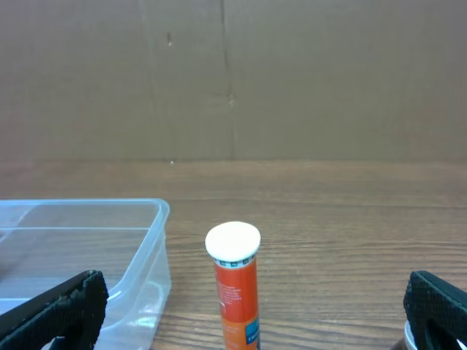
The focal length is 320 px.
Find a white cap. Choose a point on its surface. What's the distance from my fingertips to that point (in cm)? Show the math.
Where the fingertips would meet: at (250, 289), depth ≈ 9.5 cm
White cap: at (233, 238), depth ≈ 19.8 cm
Forward = object depth − fingertip depth = 19.8 − 9.5 = 10.3 cm
Right of the fingertips ≈ -1.1 cm
Down from the fingertips ≈ 0.6 cm
Total distance = √(forward² + right² + down²) = √(10.3² + (-1.1)² + 0.6²) = 10.4 cm
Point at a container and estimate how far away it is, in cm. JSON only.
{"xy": [47, 239], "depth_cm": 35.3}
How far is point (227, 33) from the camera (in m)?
0.538
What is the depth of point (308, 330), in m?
0.289
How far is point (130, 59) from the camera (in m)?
0.573
